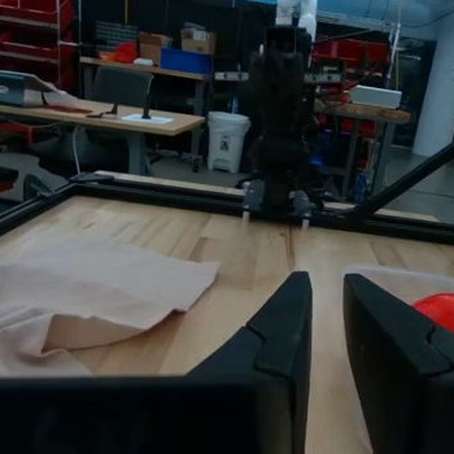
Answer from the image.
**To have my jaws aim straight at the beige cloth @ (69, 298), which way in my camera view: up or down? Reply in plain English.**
Looks like down.

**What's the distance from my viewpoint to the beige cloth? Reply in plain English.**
Somewhere near 41.5 centimetres.

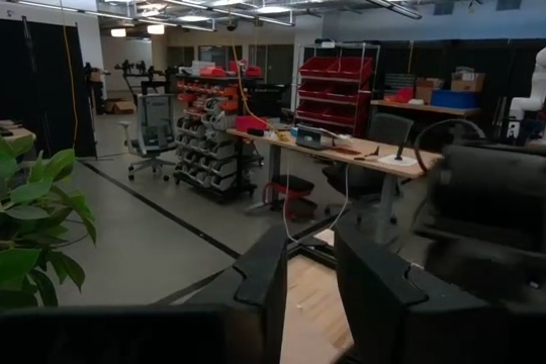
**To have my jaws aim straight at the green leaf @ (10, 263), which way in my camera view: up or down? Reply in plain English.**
Looks like down.

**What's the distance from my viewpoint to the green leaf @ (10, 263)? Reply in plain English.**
Somewhere near 21.7 centimetres.

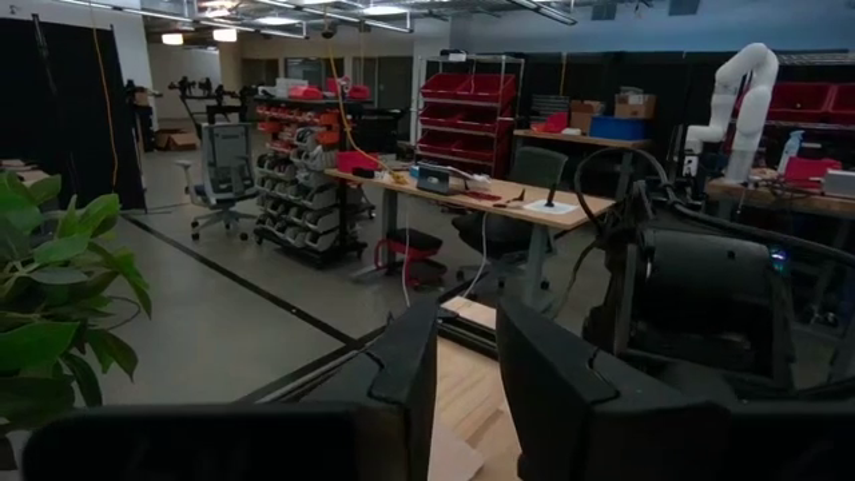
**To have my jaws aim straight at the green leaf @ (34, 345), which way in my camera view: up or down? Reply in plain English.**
Looks like down.

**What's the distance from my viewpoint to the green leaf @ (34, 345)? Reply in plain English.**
Somewhere near 22.1 centimetres.

